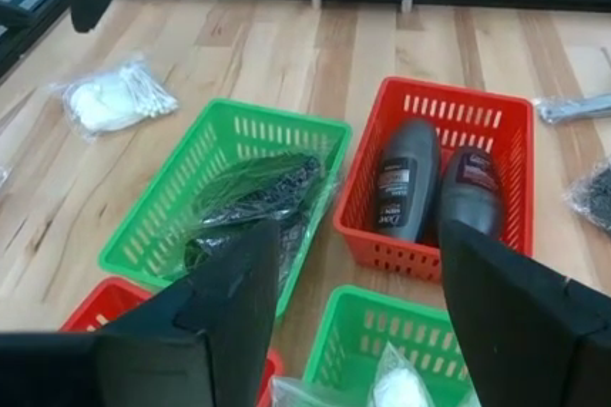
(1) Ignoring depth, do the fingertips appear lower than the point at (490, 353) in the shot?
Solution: no
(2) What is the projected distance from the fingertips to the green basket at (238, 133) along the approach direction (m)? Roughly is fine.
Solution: 0.25
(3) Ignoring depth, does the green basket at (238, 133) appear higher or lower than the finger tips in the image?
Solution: higher
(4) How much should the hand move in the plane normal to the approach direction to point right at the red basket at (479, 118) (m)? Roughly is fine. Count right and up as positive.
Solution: 0.11, -0.04
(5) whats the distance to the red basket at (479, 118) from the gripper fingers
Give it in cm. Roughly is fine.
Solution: 28
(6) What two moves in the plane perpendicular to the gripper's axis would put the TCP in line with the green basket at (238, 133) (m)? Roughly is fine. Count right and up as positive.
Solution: -0.08, -0.05
